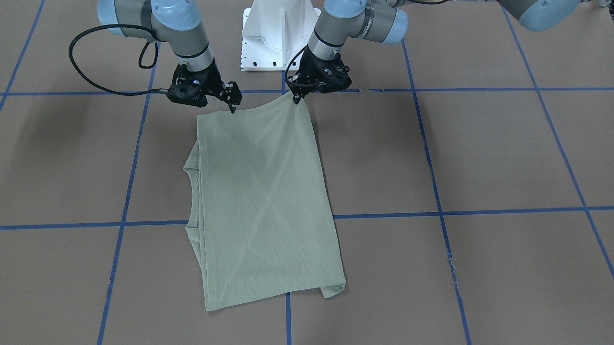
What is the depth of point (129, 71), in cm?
100.8
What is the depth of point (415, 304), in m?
0.760
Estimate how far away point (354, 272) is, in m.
0.786
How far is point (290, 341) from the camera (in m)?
0.721
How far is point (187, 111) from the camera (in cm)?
95.9
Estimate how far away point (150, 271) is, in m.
0.766
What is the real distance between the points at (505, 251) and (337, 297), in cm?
43.7
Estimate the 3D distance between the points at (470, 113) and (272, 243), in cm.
70.5
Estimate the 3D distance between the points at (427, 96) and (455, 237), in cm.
44.1
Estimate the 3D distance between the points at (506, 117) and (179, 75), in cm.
93.0
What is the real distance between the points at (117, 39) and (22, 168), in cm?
48.6
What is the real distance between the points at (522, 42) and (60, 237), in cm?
149.5
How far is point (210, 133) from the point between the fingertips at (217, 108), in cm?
8.1
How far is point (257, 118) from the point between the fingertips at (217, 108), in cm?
11.5
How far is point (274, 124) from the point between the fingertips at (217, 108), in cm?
15.9
